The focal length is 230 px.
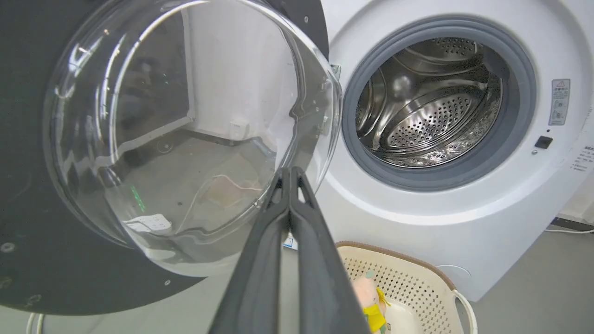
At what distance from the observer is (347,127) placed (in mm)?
473

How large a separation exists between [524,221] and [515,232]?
0.098 feet

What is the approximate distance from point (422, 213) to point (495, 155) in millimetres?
187

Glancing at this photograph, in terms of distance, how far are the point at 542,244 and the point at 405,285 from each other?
28.86 inches

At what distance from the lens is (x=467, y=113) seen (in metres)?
0.676

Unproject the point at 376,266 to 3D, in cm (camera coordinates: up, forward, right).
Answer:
(-26.4, 56.6, 20.6)

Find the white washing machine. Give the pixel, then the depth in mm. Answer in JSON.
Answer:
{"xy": [417, 222], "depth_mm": 513}

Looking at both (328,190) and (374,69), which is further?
(328,190)

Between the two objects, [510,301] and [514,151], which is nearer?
[514,151]

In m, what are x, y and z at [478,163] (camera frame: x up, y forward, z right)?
(-0.005, 0.441, 0.369)

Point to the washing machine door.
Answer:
(28,139)

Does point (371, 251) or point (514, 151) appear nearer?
point (514, 151)

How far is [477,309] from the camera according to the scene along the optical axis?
59.1 centimetres

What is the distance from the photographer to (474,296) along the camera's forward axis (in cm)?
57.3

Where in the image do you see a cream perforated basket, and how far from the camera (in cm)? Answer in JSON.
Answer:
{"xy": [417, 273], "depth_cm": 53.8}

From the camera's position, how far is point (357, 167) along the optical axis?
20.12 inches

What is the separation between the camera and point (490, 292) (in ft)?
2.093

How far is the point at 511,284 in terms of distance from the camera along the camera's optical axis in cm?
66.8

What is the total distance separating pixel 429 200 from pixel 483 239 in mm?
148

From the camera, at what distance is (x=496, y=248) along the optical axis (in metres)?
0.487
